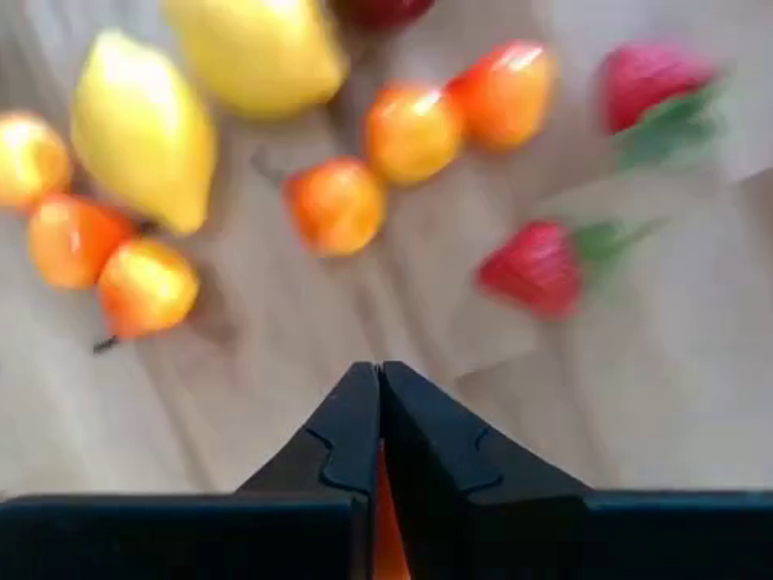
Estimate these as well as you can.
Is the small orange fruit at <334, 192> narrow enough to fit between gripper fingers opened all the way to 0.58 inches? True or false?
false
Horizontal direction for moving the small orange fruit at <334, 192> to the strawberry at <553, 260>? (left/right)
right
